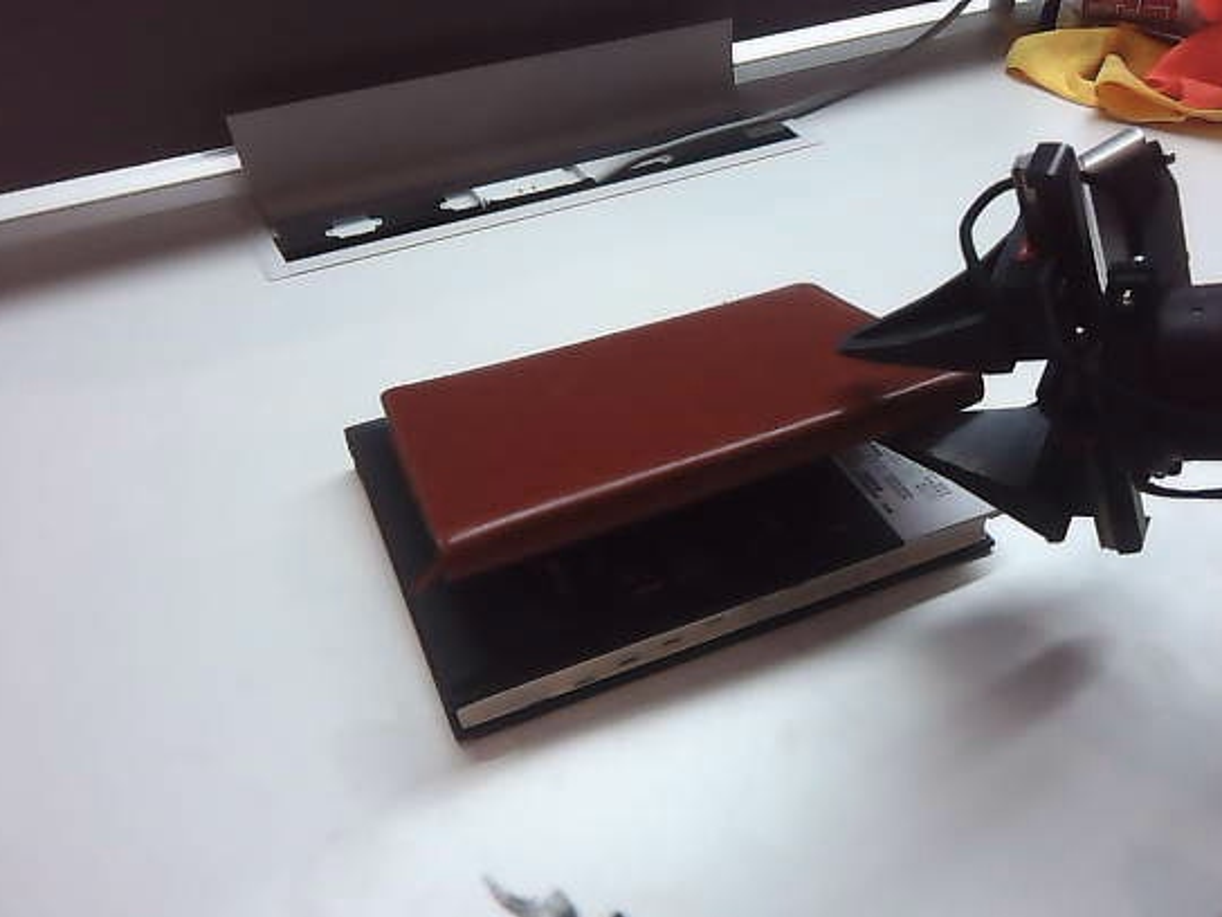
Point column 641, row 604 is 2.3 cm above the work surface.
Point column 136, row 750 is 0.0 cm above the work surface.
